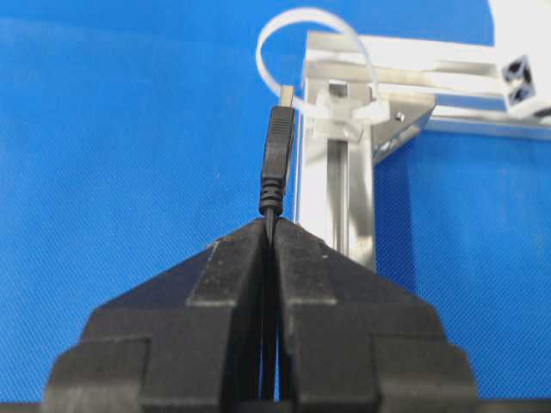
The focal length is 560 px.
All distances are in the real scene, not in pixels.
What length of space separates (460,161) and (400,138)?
0.034 m

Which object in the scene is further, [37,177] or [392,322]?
[37,177]

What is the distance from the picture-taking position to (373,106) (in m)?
0.221

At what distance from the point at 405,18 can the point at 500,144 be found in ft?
0.289

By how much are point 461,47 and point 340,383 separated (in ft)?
0.722

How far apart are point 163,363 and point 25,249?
0.187 m

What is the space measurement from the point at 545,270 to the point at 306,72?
0.428 feet

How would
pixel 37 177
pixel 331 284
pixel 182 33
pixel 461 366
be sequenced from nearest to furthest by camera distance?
1. pixel 461 366
2. pixel 331 284
3. pixel 37 177
4. pixel 182 33

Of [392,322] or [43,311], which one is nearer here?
[392,322]

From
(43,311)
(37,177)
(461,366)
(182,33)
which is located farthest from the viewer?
(182,33)

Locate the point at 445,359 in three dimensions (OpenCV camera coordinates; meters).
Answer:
(0.022, 0.018, 0.070)

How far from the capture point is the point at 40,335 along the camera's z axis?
21.6 centimetres

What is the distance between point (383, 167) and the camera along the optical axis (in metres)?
0.255

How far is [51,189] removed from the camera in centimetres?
24.6

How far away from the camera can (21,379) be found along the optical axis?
0.208m

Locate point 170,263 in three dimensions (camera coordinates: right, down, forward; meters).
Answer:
(-0.042, 0.020, 0.231)

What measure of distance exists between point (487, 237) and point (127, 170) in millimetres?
160

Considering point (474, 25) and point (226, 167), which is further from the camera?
point (474, 25)

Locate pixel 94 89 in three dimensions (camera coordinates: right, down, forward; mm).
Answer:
(-87, -61, 272)

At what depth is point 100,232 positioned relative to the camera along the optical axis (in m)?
0.237

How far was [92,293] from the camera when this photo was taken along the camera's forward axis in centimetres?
22.4

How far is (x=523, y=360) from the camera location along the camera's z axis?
0.705 ft

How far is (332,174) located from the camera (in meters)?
0.222
